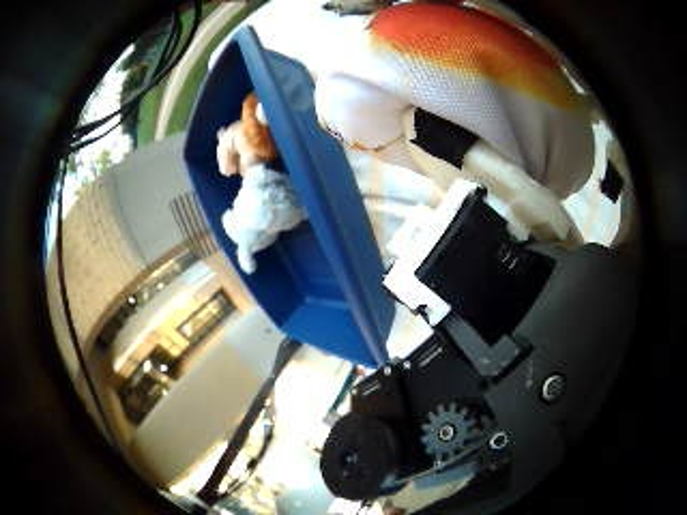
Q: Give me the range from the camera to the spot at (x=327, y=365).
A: 271.1 cm.
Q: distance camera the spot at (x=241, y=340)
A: 323.9 cm.
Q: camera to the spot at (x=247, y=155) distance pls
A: 14.6 cm.
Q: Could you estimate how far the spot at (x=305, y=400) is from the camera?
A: 217.5 cm.
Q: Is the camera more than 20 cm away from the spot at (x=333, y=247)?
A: No.
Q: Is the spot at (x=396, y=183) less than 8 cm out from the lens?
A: No.
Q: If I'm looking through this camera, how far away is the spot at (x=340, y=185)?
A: 13.4 cm.
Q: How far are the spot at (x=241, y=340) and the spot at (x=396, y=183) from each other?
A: 451.4 cm.
